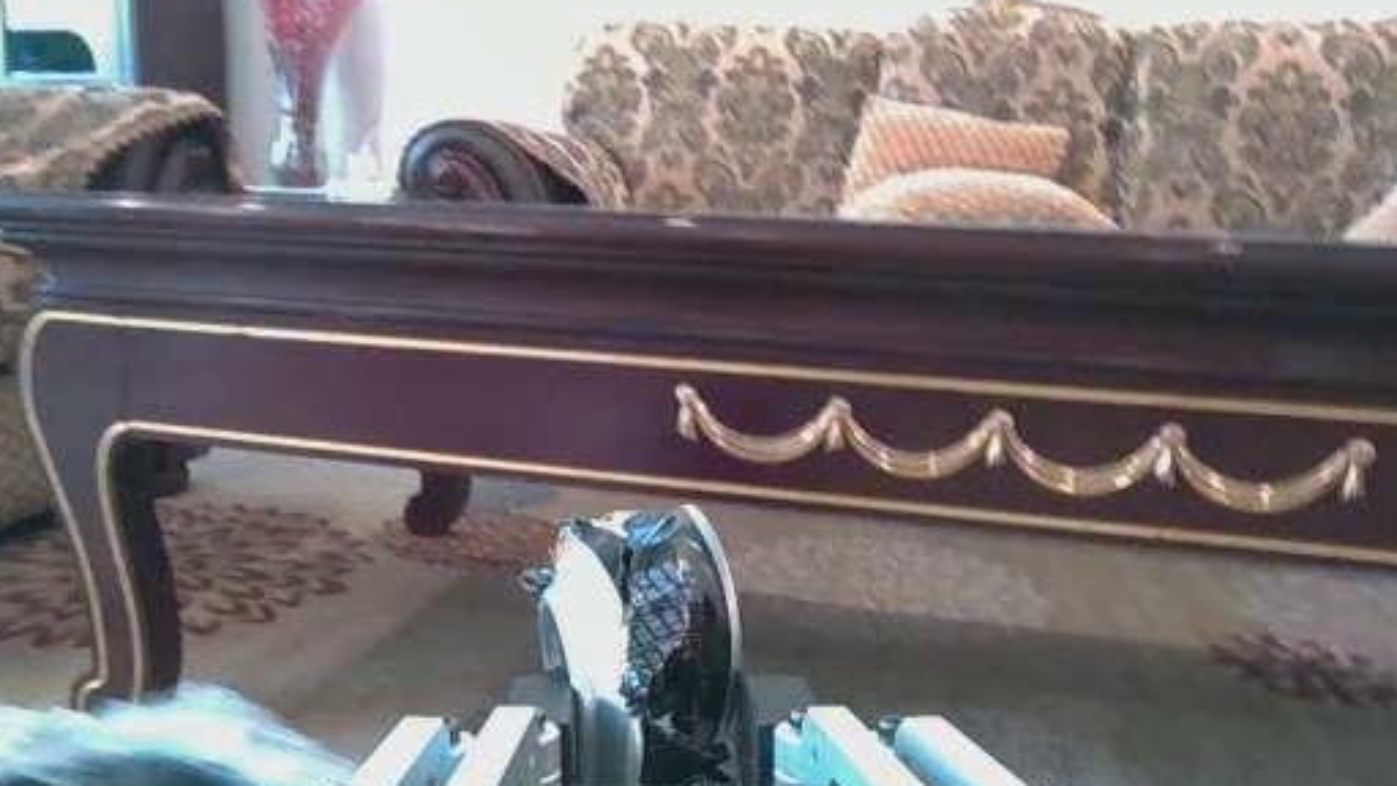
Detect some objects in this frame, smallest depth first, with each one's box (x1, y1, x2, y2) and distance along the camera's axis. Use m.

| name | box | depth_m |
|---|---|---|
| orange cushion | [840, 169, 1119, 232] | 1.889 |
| orange cushion | [843, 96, 1070, 202] | 2.363 |
| glass vase | [270, 71, 327, 188] | 2.999 |

